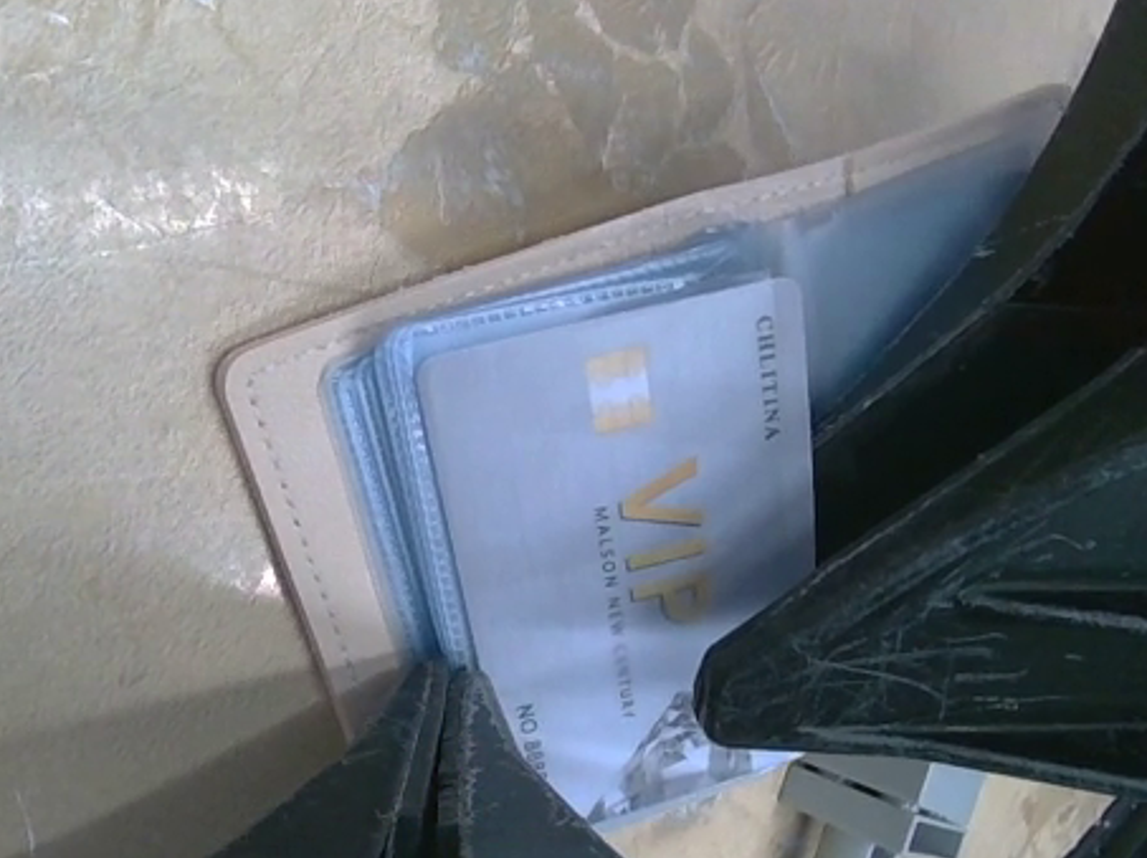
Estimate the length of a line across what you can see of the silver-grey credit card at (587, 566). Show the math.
Real size ≈ 5.3 cm
Opposite edges: (464, 594), (810, 517)
Size in pixels = √((810 - 464)² + (594 - 517)²) = 354 px
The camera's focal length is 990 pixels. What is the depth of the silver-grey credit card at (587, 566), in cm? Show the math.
Depth = focal length × real size / size in pixels = 990 × 5.3 / 354 = 14.8 cm
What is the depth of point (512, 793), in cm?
9.5
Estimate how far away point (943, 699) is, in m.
0.13
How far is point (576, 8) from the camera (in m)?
0.15
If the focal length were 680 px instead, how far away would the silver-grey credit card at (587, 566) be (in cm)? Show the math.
Depth = focal length × real size / size in pixels = 680 × 5.3 / 354 = 10.2 cm
